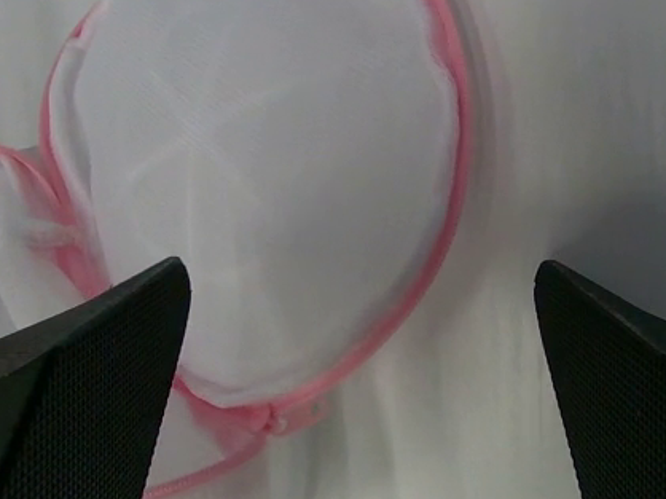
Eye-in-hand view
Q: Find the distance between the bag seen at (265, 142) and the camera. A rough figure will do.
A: 182 mm
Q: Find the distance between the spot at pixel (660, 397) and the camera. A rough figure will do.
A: 87 mm
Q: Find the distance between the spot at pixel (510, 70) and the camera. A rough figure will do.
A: 142 mm
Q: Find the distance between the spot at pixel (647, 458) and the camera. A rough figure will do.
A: 92 mm
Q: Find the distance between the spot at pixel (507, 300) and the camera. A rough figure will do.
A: 153 mm
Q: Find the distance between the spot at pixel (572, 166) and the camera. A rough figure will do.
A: 135 mm
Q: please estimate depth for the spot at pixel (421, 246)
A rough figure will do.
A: 159 mm
